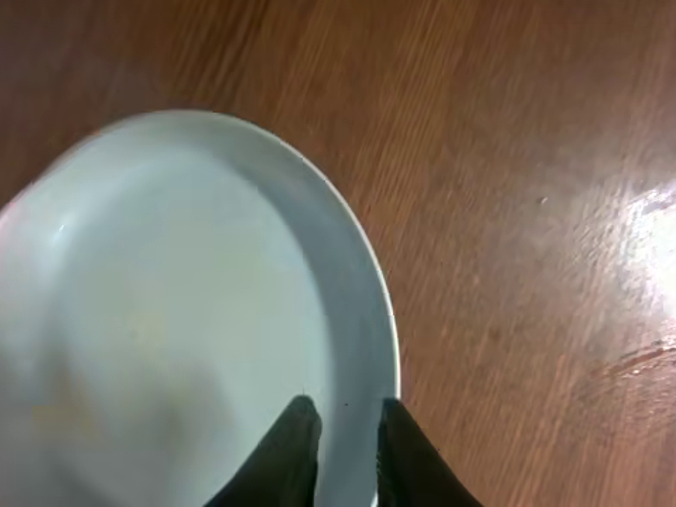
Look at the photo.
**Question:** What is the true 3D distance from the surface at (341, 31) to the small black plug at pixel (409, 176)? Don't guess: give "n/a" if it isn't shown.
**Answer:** n/a

**Question:** depth from camera for the clean plate at pixel (151, 324)
Don't guess: give "n/a" if it isn't shown.
**Answer:** 21.7 centimetres

**Question:** Please give distance of the surface at (151, 134) from the surface at (138, 100).
**Answer:** 2.8 centimetres

